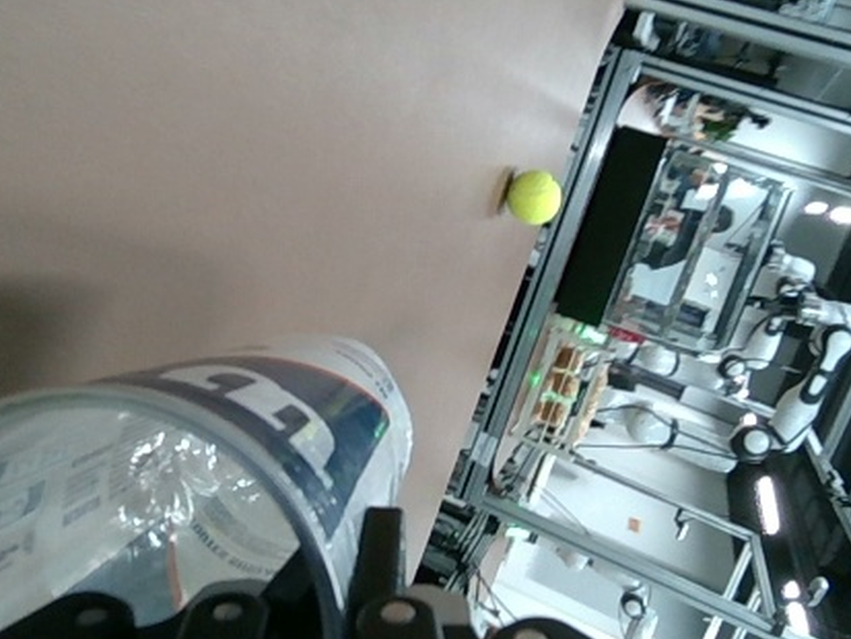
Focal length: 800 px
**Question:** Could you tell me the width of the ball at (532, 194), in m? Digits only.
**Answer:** 0.069

